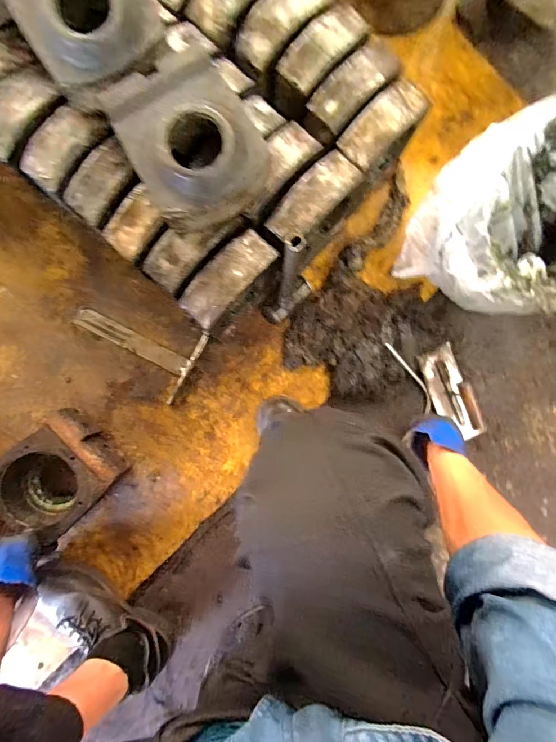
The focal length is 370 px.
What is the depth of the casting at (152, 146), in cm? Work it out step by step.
Opposite edges: (161, 62), (244, 211)
True size across the line of sight: about 22.8 cm
Size in pixels = sqrt((244 - 161)^2 + (211 - 62)^2) = 171 px
Distance from the camera = focal length * true size / size in pixels = 370 * 22.8 / 171 = 49.3 cm
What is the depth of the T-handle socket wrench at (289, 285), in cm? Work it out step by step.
Opposite edges: (303, 238), (277, 324)
True size across the line of sight: about 15.1 cm
Size in pixels = sqrt((303 - 277)^2 + (324 - 238)^2) = 90 px
Distance from the camera = focal length * true size / size in pixels = 370 * 15.1 / 90 = 62.1 cm
